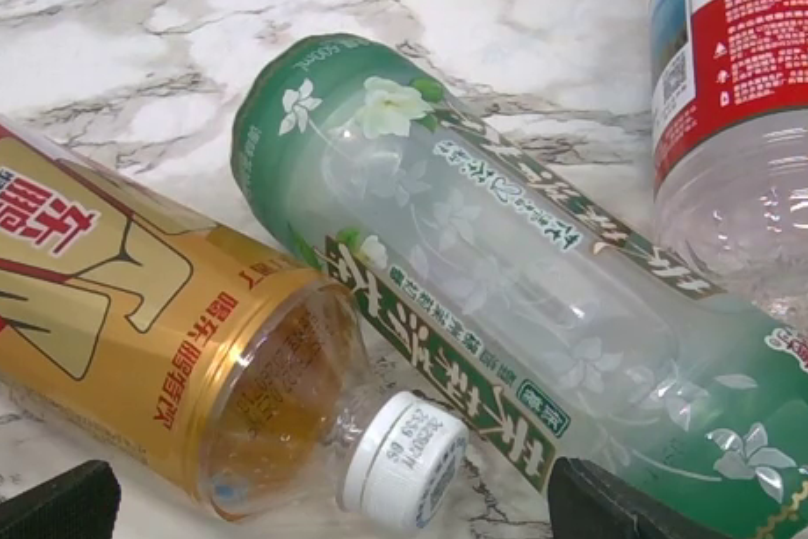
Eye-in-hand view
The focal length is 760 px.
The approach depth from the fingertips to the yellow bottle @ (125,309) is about 40 millimetres.
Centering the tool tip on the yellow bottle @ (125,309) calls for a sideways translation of 46 millimetres left.
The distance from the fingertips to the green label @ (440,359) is 48 millimetres.
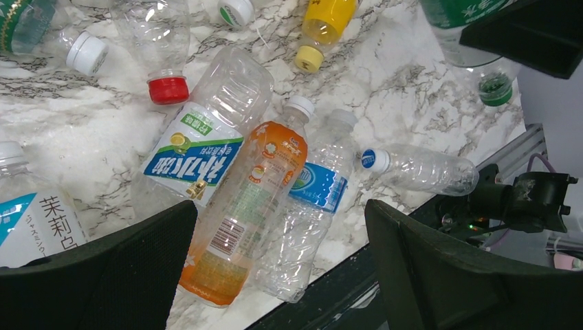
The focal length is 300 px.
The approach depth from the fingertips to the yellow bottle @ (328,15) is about 254 millimetres.
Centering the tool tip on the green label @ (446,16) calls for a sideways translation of 130 millimetres right.
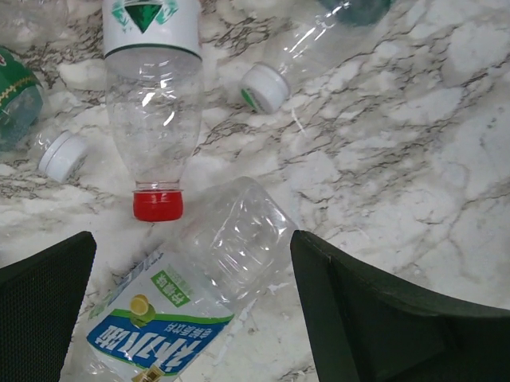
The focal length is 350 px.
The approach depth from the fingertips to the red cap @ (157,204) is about 52 millimetres.
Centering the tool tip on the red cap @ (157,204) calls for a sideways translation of 24 millimetres left.
